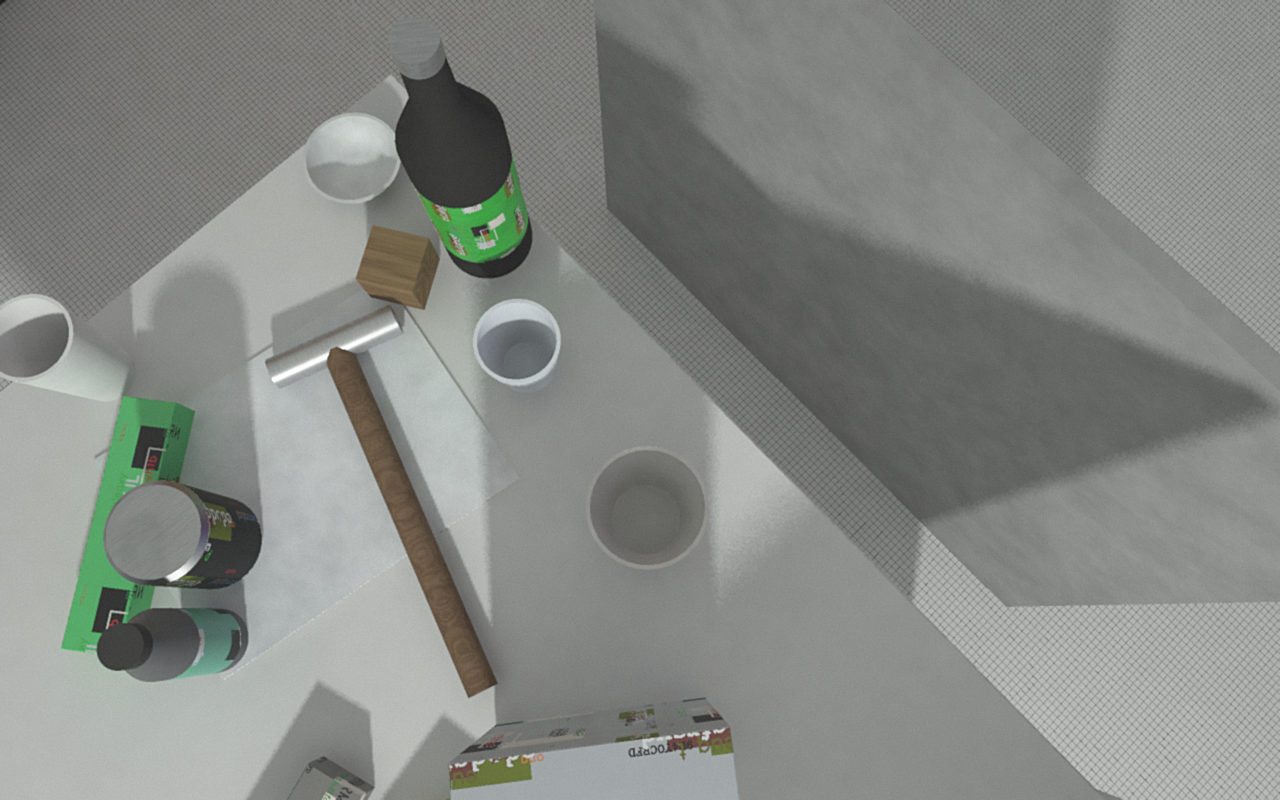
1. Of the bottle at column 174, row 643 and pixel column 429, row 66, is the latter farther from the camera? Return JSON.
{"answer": false}
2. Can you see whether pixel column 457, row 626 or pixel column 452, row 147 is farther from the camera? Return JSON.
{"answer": "pixel column 457, row 626"}
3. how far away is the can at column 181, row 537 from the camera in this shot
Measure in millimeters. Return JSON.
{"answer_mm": 687}
